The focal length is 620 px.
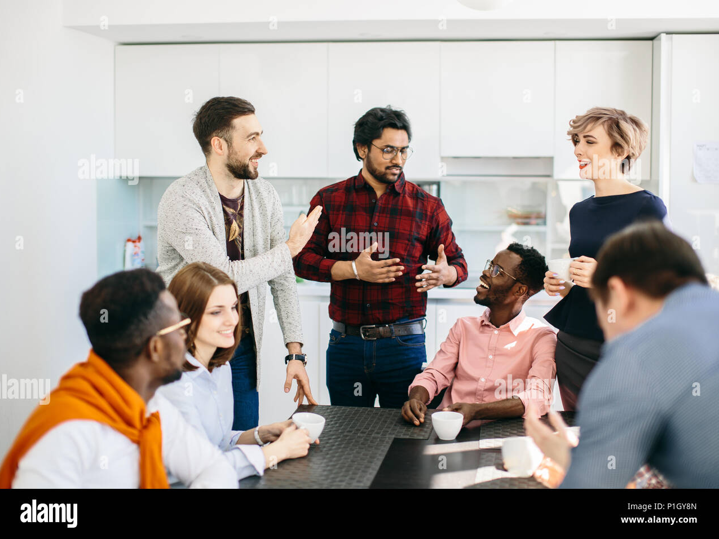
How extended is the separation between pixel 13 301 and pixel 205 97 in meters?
1.68

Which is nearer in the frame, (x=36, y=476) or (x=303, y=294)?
(x=36, y=476)

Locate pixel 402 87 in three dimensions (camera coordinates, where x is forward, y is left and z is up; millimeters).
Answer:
(3827, -263, 1114)

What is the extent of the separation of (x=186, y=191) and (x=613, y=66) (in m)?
2.76

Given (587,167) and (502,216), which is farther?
(502,216)

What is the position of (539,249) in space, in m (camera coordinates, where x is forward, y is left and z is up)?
(4.25, -1.23, 0.14)

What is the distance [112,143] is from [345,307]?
2.38 metres

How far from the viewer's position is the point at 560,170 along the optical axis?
3.80 meters

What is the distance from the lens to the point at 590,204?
2151 millimetres

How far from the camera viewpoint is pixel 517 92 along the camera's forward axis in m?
3.77

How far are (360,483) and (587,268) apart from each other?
0.99 metres

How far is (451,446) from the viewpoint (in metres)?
1.58

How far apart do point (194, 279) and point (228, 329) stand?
16cm

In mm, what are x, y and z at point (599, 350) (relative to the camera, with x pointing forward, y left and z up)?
(1957, -752, -255)

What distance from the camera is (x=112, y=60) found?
4.00 meters

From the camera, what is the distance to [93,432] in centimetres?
111

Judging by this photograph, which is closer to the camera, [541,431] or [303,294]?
[541,431]

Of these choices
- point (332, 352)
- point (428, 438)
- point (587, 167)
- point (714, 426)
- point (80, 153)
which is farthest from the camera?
point (80, 153)

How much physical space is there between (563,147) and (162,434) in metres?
3.17

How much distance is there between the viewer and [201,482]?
1.29 m

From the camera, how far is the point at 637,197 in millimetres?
2036

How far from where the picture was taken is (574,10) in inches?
132

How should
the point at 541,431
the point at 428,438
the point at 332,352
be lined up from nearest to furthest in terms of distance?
the point at 541,431 → the point at 428,438 → the point at 332,352
